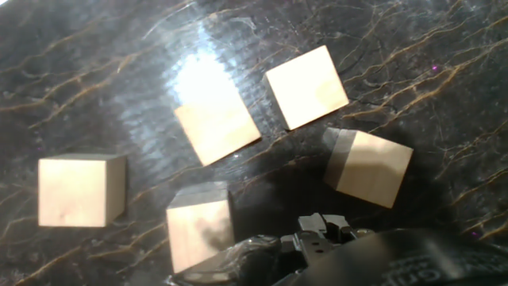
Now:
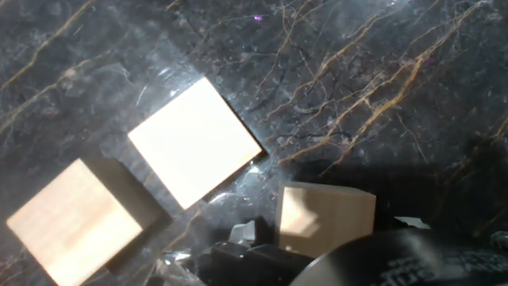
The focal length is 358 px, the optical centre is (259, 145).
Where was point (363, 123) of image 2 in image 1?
[408, 103]
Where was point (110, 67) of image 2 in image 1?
[243, 19]
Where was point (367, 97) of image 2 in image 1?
[415, 85]
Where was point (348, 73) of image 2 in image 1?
[407, 65]
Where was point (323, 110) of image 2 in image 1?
[383, 87]
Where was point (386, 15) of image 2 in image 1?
[443, 31]
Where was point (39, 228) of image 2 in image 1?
[196, 119]
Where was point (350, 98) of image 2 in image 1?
[403, 83]
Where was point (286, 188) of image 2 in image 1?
[359, 131]
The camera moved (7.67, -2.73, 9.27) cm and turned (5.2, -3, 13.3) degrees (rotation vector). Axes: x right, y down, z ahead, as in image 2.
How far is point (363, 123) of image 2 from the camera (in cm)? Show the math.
In image 1: (408, 103)
Lens distortion: small
Corrected for the turn = (408, 103) rotated by (-5.2, 3, -13.3) degrees = (418, 99)
Parallax in x = 418 - 363 = 55 px
Pixels from centre = 418 - 259 = 159 px
Depth = (focal length * move right - pixels from centre * move ahead) / parallax = (358 * 7.67 - 159 * 9.27) / 55 = (2745.86 - 1473.93) / 55 = 1271.93 / 55 = 23.1 cm
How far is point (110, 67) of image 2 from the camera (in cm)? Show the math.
In image 1: (243, 19)
Lens distortion: small
Corrected for the turn = (243, 19) rotated by (-5.2, 3, -13.3) degrees = (238, 59)
Parallax in x = 238 - 110 = 128 px
Pixels from centre = 238 - 259 = -21 px
Depth = (focal length * move right - pixels from centre * move ahead) / parallax = (358 * 7.67 - (-21) * 9.27) / 128 = (2745.86 - (-194.67)) / 128 = 2940.53 / 128 = 23.0 cm
